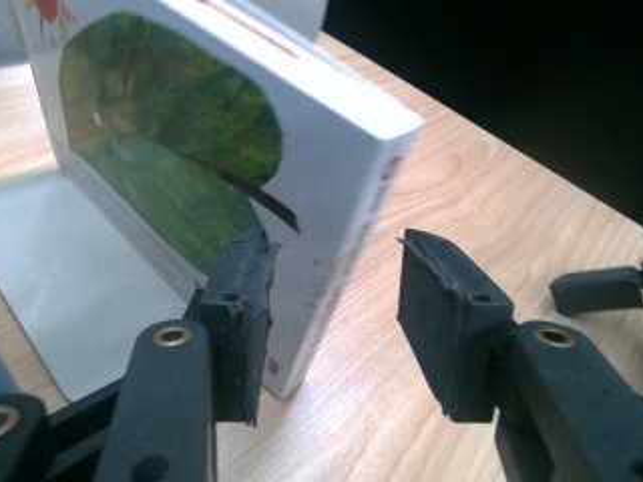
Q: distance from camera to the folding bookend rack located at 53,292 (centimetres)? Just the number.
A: 18.2
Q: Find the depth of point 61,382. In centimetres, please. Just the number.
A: 15.9
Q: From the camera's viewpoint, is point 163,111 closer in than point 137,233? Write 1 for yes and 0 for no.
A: 1
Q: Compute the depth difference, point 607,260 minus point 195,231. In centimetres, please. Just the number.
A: 14.5
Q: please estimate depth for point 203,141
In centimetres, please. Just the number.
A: 13.3
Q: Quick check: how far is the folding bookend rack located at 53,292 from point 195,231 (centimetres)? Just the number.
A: 7.8
